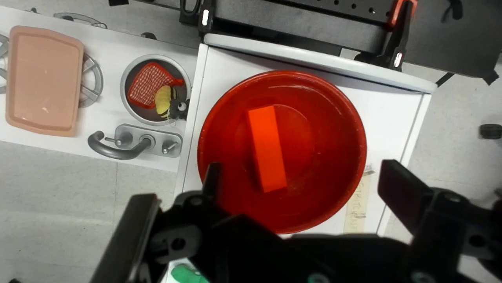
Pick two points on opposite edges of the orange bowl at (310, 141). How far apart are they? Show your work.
True span ≈ 15.5 cm
Edge pixels: (207, 115), (358, 183)
Apparent span = √((358 − 207)² + (183 − 115)²) = 166 px
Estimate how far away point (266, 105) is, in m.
0.303
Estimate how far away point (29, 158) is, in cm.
114.4
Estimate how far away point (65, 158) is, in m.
1.150
